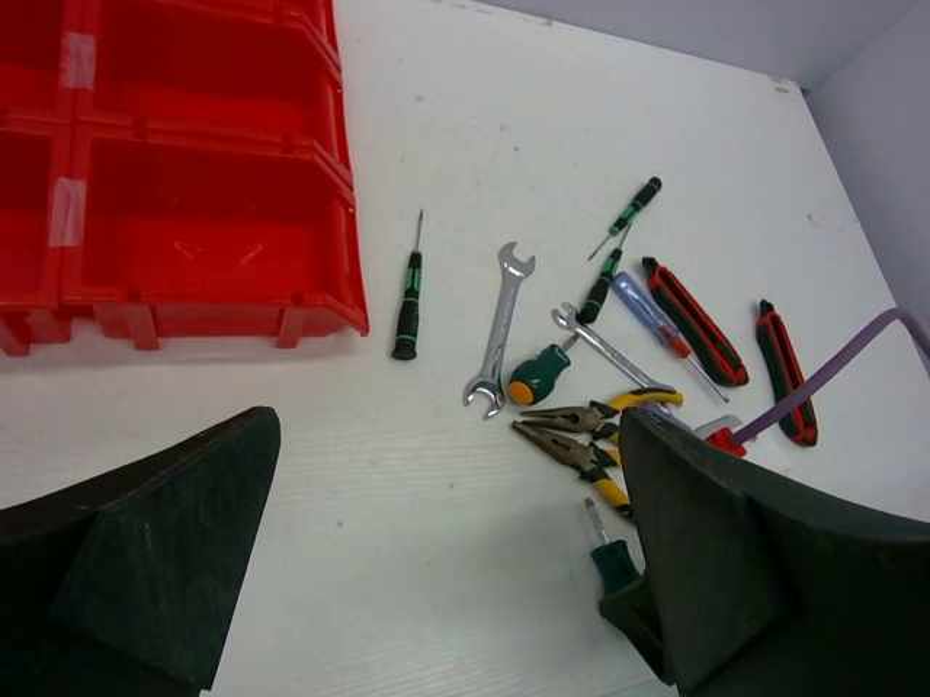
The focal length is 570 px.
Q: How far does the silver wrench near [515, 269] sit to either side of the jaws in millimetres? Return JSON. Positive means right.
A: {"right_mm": 48}
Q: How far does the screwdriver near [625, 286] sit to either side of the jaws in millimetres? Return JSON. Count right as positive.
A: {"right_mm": 157}
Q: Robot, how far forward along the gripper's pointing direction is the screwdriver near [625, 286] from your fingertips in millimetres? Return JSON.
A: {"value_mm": 316}
